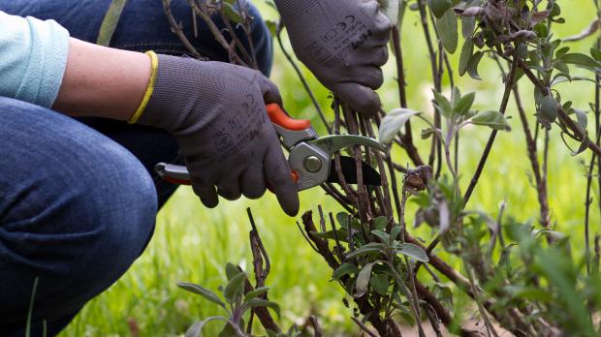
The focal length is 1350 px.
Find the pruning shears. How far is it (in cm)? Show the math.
Position in the image: (302, 154)
Opposite edges: (155, 168), (386, 150)
Size in the image = sqrt((386 - 155)**2 + (168 - 150)**2) = 232 px
Real size ~ 21.3 cm
Depth = focal length * real size / size in the image = 1350 * 21.3 / 232 = 123.9 cm
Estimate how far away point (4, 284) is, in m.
1.177
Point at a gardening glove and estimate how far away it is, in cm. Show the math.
Position in the image: (221, 129)
Opposite edges: (163, 55), (291, 214)
Size in the image = sqrt((291 - 163)**2 + (214 - 55)**2) = 204 px
Real size ~ 18.6 cm
Depth = focal length * real size / size in the image = 1350 * 18.6 / 204 = 123.1 cm
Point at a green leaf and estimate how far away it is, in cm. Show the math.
Position in the image: (202, 292)
Opposite edges: (178, 282), (224, 303)
Size in the image = sqrt((224 - 178)**2 + (303 - 282)**2) = 51 px
Real size ~ 4.1 cm
Depth = focal length * real size / size in the image = 1350 * 4.1 / 51 = 108.5 cm
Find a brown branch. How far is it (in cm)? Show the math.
Position in the image: (492, 134)
Opposite edges: (463, 205), (518, 58)
Size in the image = sqrt((518 - 463)**2 + (205 - 58)**2) = 157 px
Real size ~ 13.6 cm
Depth = focal length * real size / size in the image = 1350 * 13.6 / 157 = 116.9 cm
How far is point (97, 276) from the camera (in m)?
1.195
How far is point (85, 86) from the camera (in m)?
1.205
